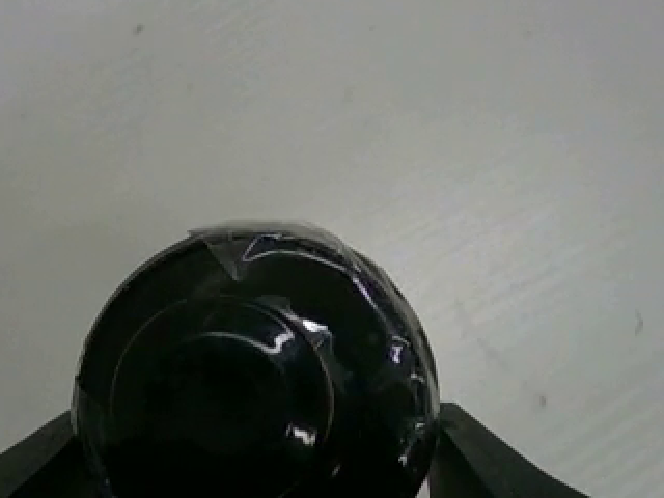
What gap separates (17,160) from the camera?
266mm

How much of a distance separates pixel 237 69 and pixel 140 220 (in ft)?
0.198

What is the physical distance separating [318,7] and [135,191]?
8.8cm

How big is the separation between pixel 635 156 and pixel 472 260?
63mm

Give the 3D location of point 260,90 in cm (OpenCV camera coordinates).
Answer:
(-2.4, -5.2, 27.3)

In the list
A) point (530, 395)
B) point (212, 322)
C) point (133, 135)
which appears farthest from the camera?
point (133, 135)

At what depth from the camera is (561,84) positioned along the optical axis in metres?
0.274

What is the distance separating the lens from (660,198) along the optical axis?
0.263m

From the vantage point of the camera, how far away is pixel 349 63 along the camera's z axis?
0.905 ft

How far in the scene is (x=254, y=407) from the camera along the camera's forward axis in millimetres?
111

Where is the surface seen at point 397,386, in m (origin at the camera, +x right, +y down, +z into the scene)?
(0.010, 0.020, 0.120)

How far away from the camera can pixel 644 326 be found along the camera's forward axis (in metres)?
0.251

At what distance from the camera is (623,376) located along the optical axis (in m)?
0.246

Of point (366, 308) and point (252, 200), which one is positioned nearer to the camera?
point (366, 308)

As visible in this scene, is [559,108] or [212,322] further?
[559,108]

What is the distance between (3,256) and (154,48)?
8.5cm

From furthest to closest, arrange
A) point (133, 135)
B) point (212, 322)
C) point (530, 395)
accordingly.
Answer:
point (133, 135) → point (530, 395) → point (212, 322)

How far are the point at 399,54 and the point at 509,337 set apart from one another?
10.0 cm

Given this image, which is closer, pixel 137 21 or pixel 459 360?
pixel 459 360

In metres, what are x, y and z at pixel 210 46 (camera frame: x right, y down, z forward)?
(-0.041, -0.067, 0.278)

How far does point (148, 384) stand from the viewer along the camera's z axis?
0.376 feet

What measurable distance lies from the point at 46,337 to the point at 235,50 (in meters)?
0.113

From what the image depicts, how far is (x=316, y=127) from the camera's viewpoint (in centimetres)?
26.9
